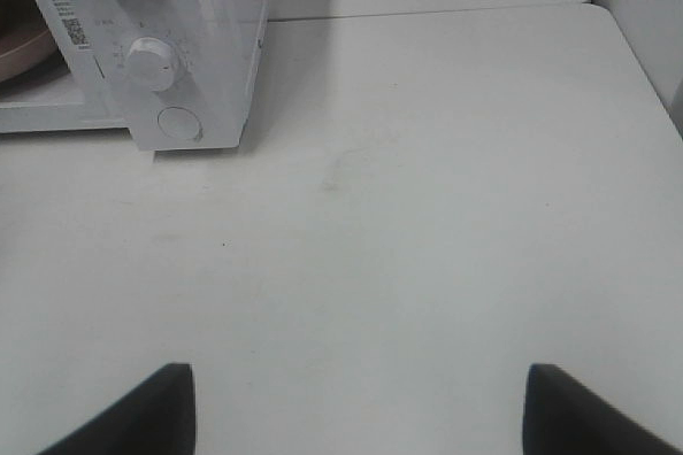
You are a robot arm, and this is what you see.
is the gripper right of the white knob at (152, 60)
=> yes
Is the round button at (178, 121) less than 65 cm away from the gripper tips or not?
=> yes
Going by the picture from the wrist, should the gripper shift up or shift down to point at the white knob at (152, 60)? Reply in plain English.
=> Seen from the hand camera, aiming at the white knob at (152, 60) calls for a shift up.
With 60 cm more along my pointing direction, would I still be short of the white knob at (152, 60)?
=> no
